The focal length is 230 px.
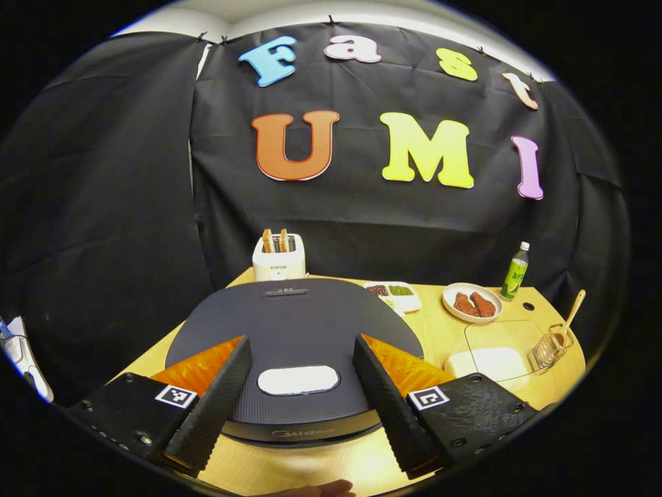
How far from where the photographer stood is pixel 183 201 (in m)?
0.693

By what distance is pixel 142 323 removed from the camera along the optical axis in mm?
568

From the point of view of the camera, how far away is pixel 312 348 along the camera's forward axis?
6.02 inches

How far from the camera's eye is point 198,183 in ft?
2.390

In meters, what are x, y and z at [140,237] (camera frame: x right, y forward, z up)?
(-0.664, 0.554, 0.049)

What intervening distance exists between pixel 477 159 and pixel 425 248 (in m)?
0.446

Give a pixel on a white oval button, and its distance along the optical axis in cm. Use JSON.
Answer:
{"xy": [298, 380], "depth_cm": 11.8}

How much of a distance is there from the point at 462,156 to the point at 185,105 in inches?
43.49

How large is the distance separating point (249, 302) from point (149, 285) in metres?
0.700

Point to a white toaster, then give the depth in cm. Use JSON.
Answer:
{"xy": [278, 259], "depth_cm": 46.2}

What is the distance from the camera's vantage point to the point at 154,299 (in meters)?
0.624

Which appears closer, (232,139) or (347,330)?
(347,330)

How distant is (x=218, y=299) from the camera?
229 millimetres

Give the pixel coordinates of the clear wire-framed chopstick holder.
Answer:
(546,347)

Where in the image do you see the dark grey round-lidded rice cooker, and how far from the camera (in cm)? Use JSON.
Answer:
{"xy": [292, 331], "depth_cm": 17.5}

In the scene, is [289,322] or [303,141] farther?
[303,141]

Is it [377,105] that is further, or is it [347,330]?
[377,105]

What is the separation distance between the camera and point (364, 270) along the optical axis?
0.806 meters

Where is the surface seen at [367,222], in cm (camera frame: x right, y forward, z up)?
(12.6, 74.9, 10.1)

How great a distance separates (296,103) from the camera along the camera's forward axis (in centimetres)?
63.8

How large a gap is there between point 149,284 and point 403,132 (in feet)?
3.664

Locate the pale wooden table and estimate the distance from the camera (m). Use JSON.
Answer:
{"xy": [444, 338], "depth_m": 0.404}

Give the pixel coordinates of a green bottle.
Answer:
(516, 262)
